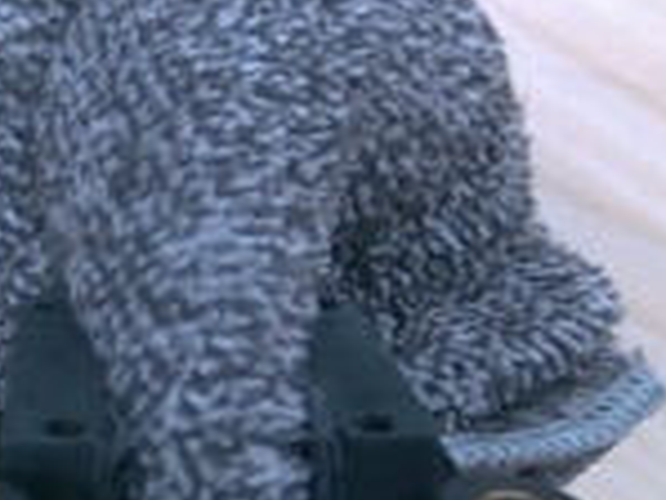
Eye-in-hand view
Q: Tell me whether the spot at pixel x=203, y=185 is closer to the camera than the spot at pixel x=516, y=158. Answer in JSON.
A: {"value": true}
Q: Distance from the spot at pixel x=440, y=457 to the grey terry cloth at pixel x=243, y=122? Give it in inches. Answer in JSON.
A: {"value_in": 1.5}
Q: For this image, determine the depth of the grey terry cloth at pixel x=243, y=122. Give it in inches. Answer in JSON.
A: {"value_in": 3.8}
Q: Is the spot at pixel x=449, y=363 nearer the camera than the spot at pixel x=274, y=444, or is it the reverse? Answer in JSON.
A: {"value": "spot at pixel x=274, y=444"}
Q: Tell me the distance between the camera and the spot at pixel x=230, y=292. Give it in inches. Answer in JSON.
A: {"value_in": 3.4}
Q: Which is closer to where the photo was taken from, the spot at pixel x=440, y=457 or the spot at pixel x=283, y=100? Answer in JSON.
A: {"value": "spot at pixel x=440, y=457"}
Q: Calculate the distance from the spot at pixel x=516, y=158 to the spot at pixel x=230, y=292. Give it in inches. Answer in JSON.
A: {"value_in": 2.3}
